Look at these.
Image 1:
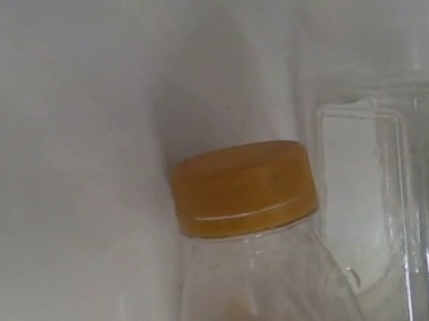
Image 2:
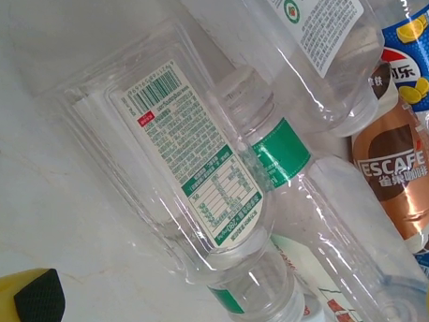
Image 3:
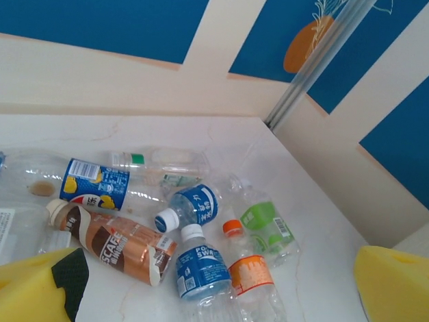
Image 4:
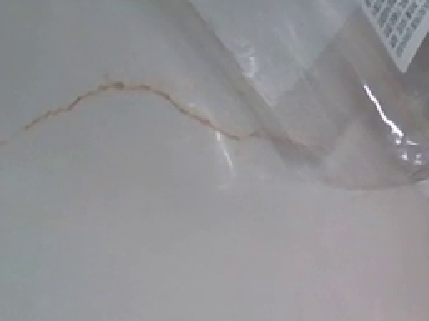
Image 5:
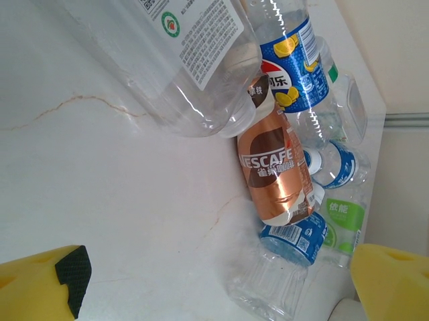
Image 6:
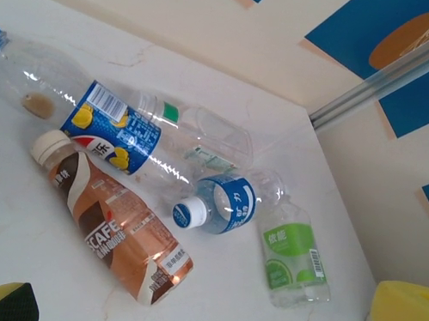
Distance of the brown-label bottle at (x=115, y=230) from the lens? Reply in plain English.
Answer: The scene depth at the brown-label bottle at (x=115, y=230) is 25.3 cm.
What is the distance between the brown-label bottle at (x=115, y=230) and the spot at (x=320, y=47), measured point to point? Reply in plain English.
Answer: The distance of the brown-label bottle at (x=115, y=230) from the spot at (x=320, y=47) is about 50.9 cm.
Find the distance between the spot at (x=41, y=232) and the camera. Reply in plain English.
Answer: Looking through the camera, the spot at (x=41, y=232) is about 26.0 cm away.
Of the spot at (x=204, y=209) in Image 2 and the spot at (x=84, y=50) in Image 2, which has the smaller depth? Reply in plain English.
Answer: Between the spot at (x=204, y=209) in Image 2 and the spot at (x=84, y=50) in Image 2, the lens is nearest to the spot at (x=204, y=209) in Image 2.
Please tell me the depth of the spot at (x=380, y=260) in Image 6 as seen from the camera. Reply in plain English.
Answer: Looking through the camera, the spot at (x=380, y=260) in Image 6 is about 70.9 cm away.
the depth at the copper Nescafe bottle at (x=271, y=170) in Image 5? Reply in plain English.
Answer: As far as I can tell, the copper Nescafe bottle at (x=271, y=170) in Image 5 is 22.6 cm from the camera.
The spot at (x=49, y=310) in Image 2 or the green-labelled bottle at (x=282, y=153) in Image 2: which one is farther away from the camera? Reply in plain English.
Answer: Comparing how far the spot at (x=49, y=310) in Image 2 and the green-labelled bottle at (x=282, y=153) in Image 2 are from the camera, the farther is the green-labelled bottle at (x=282, y=153) in Image 2.
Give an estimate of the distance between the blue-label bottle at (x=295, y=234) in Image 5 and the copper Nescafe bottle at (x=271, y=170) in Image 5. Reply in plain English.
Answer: The copper Nescafe bottle at (x=271, y=170) in Image 5 lies at a distance from the blue-label bottle at (x=295, y=234) in Image 5 of about 8.2 cm.
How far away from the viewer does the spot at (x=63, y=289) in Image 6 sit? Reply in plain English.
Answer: The distance between the lens and the spot at (x=63, y=289) in Image 6 is 25.2 cm.
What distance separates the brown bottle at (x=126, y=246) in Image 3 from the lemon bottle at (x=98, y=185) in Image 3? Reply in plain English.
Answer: As the crow flies, the brown bottle at (x=126, y=246) in Image 3 to the lemon bottle at (x=98, y=185) in Image 3 is 9.1 cm.
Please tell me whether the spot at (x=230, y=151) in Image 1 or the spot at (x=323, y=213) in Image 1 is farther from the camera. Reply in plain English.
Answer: As for the spot at (x=230, y=151) in Image 1 and the spot at (x=323, y=213) in Image 1, the farther away is the spot at (x=323, y=213) in Image 1.
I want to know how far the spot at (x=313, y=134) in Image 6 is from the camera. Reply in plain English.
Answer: From the lens, the spot at (x=313, y=134) in Image 6 is about 75.0 cm away.
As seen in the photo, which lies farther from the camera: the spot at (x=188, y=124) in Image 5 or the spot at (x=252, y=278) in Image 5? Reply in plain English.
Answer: Of the spot at (x=188, y=124) in Image 5 and the spot at (x=252, y=278) in Image 5, the one farther from the camera is the spot at (x=252, y=278) in Image 5.
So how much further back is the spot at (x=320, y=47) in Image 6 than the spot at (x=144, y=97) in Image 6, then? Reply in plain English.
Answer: The distance from the camera to the spot at (x=320, y=47) in Image 6 exceeds that to the spot at (x=144, y=97) in Image 6 by 26.4 cm.
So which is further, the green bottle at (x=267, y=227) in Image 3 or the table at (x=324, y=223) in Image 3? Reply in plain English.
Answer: Between the table at (x=324, y=223) in Image 3 and the green bottle at (x=267, y=227) in Image 3, the one that lies farther from the camera is the table.
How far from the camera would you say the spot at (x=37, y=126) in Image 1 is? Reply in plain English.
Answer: The camera is separated from the spot at (x=37, y=126) in Image 1 by 14.0 cm.
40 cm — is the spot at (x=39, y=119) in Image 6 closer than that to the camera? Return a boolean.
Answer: True
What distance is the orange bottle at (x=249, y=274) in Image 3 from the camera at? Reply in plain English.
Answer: The distance between the lens and the orange bottle at (x=249, y=274) in Image 3 is 35.2 cm.
